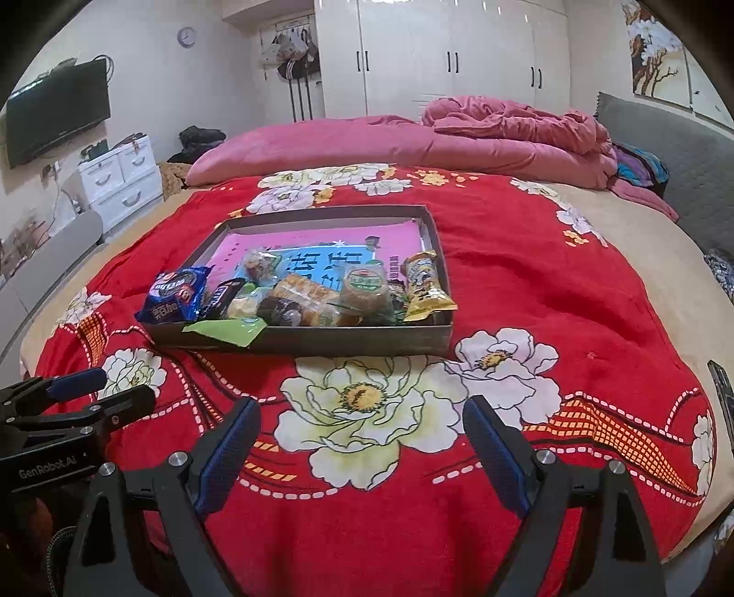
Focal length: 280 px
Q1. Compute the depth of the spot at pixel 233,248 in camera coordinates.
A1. 365 mm

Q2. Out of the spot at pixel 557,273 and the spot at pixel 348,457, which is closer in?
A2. the spot at pixel 348,457

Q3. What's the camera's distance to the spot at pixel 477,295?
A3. 257 mm

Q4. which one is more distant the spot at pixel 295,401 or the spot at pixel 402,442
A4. the spot at pixel 295,401

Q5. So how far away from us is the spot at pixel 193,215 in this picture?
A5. 494 mm

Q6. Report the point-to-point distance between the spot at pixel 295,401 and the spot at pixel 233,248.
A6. 274 mm

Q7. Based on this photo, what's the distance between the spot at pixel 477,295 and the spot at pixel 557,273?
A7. 111 mm

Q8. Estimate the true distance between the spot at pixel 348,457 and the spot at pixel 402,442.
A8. 34 mm

